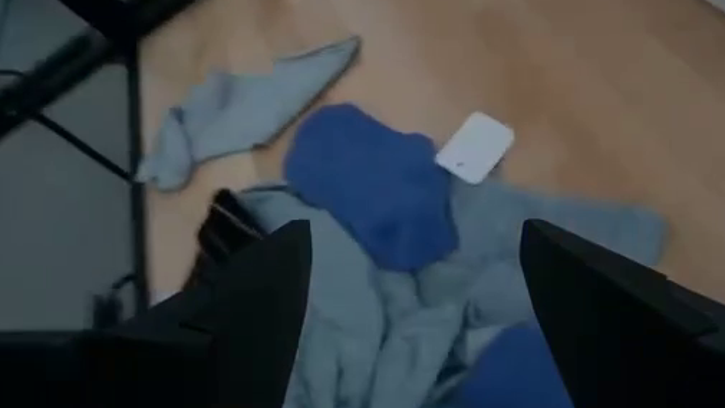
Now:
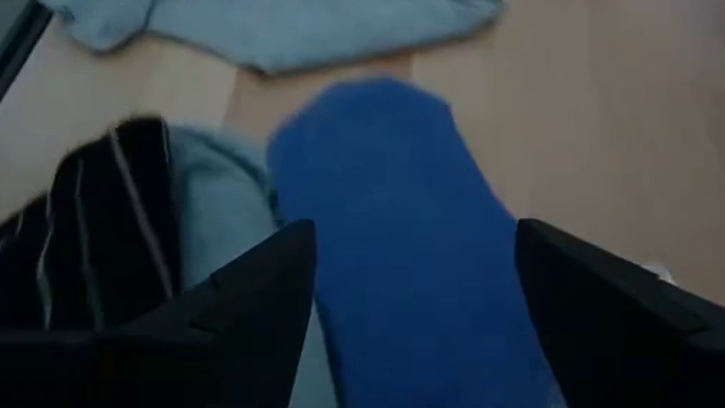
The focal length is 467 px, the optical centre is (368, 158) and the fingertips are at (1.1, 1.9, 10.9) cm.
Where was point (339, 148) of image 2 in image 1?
[315, 153]
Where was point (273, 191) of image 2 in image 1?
[296, 191]
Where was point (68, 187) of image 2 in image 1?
[207, 243]
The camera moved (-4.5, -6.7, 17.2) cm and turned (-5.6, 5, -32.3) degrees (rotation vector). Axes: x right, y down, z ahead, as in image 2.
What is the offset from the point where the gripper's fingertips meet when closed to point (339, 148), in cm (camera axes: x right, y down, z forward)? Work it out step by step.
Match in image 1: (315, 153)
Lens distortion: small
Corrected for the turn = (315, 153) rotated by (5.6, -5, 32.3) degrees = (299, 70)
Parallax in y = 70 - 148 = -78 px
Pixels from centre = 70 - 158 = -88 px
Depth = (focal length × move down - pixels from centre × move ahead) / parallax = (467 × (-6.7) - (-88) × 17.2) / (-78) = (-3128.9 - (-1513.6)) / (-78) = -1615.3 / (-78) = 20.7 cm
Right of the camera = (x - centre x) × depth / focal length = (339 - 368) × 20.7 / 467 = -1.3 cm
Down from the camera = (y - centre y) × depth / focal length = (148 - 158) × 20.7 / 467 = -0.4 cm
From the fingertips = (right, down, depth) - fingertips = (-1.3, -0.4, 20.7) - (1.1, 1.9, 10.9) = (-2.4, -2.3, 9.8) cm
Between the fingers? no
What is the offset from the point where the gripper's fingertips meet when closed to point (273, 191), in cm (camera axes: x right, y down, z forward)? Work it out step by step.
Match in image 1: (296, 191)
Lens distortion: small
Corrected for the turn = (296, 191) rotated by (5.6, -5, 32.3) degrees = (261, 92)
Parallax in y = 92 - 191 = -99 px
Pixels from centre = 92 - 158 = -66 px
Depth = (focal length × move down - pixels from centre × move ahead) / parallax = (467 × (-6.7) - (-66) × 17.2) / (-99) = (-3128.9 - (-1135.2)) / (-99) = -1993.7 / (-99) = 20.1 cm
Right of the camera = (x - centre x) × depth / focal length = (273 - 368) × 20.1 / 467 = -4.1 cm
Down from the camera = (y - centre y) × depth / focal length = (191 - 158) × 20.1 / 467 = 1.4 cm
From the fingertips = (right, down, depth) - fingertips = (-4.1, 1.4, 20.1) - (1.1, 1.9, 10.9) = (-5.2, -0.5, 9.2) cm
Between the fingers? no
